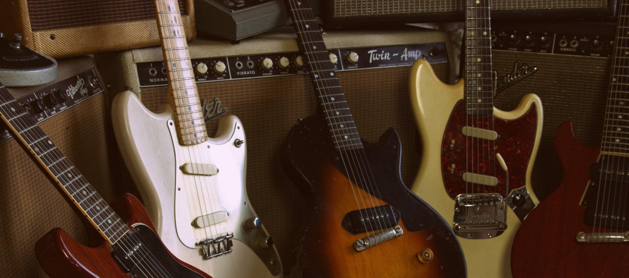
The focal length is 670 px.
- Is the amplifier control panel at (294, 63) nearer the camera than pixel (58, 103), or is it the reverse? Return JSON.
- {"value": "pixel (58, 103)"}
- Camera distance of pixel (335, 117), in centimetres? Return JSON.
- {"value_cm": 125.5}
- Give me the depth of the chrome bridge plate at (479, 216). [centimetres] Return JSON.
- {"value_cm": 131.0}
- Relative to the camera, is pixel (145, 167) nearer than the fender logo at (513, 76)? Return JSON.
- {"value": true}
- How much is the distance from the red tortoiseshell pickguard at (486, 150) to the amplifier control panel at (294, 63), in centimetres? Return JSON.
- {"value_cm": 41.3}
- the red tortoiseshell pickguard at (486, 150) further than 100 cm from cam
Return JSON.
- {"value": true}
